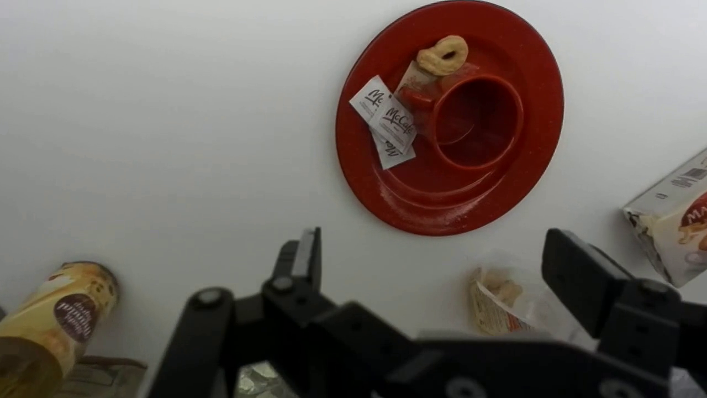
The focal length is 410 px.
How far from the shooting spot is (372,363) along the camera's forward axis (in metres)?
0.08

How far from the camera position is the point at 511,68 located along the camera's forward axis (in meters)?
0.44

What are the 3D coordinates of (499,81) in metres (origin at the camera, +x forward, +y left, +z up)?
(0.382, -0.136, 0.112)

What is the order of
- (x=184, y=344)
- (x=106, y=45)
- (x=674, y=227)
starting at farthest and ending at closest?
(x=674, y=227) → (x=106, y=45) → (x=184, y=344)

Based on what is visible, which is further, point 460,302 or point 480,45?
point 460,302

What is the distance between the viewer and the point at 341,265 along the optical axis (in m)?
0.51

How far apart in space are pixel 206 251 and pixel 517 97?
1.245 feet

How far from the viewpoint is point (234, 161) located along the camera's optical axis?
45.0 centimetres

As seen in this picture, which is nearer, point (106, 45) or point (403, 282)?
point (106, 45)

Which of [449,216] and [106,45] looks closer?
[106,45]

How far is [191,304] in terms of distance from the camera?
10.2 centimetres

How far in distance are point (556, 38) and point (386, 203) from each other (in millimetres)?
260

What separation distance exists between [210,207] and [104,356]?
0.816ft

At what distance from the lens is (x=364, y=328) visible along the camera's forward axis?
0.295ft

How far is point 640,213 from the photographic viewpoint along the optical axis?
503mm

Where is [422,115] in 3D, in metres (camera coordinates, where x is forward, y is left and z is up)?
(0.427, -0.071, 0.089)

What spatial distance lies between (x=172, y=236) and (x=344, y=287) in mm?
217

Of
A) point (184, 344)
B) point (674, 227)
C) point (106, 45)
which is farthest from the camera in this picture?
point (674, 227)

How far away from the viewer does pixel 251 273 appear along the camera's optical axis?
50.0 cm

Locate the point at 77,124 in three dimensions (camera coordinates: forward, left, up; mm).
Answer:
(418, 286, 78)

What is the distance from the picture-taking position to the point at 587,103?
1.559 ft

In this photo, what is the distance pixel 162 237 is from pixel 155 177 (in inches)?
2.85

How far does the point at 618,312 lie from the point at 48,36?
49.4 centimetres
